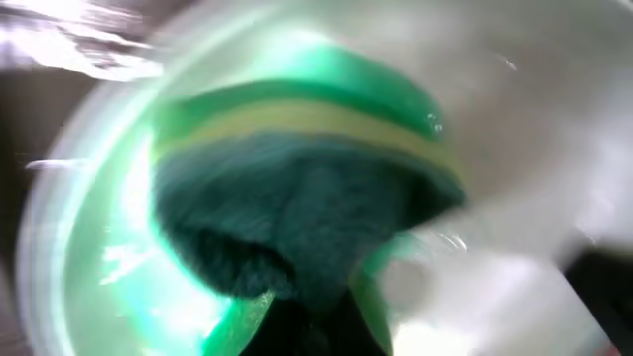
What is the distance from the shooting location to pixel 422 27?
81 millimetres

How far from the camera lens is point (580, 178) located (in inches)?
4.50

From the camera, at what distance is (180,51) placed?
73 millimetres

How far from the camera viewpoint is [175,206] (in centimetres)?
8.8

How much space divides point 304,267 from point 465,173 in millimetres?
61

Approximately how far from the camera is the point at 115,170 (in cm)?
8.3

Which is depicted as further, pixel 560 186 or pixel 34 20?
pixel 560 186

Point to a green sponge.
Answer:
(298, 199)

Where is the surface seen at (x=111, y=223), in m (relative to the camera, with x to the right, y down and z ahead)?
(-0.057, 0.012, 0.088)

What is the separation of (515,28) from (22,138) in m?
0.128

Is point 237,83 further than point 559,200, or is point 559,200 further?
point 559,200

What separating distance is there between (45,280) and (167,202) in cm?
4.2

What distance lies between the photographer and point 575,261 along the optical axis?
12.0 cm

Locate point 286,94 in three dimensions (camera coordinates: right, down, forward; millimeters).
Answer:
(-8, -22, 83)

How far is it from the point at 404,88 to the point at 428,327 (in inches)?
3.77

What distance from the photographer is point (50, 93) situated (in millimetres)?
72

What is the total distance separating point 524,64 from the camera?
0.091 metres
